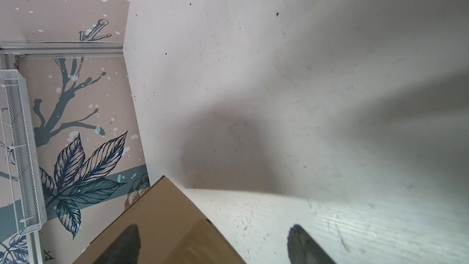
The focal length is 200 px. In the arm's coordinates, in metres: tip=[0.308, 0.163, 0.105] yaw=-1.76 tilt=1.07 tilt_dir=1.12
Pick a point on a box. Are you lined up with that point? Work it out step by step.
Box: pixel (180, 262)
Where the gripper would land, going straight down: (328, 180)
Error right in the image ≈ -0.046 m
Error up in the image ≈ -0.058 m
Image right, in the arm's axes = (cos(yaw), sin(yaw)) = (cos(-1.76), sin(-1.76)) = (-0.188, -0.982)
Image up, in the arm's axes = (-sin(yaw), cos(yaw)) = (0.982, -0.188)
Move = error right × image right + error up × image up = -0.046 × (-0.188, -0.982) + (-0.058) × (0.982, -0.188) = (-0.048, 0.056) m
Target = tip + move = (0.308, 0.163) + (-0.048, 0.056) = (0.260, 0.219) m
Distance to move = √((-0.048)² + 0.056²) = 0.074 m
Lined up (within 0.02 m)? 0.074 ≥ 0.02, so no
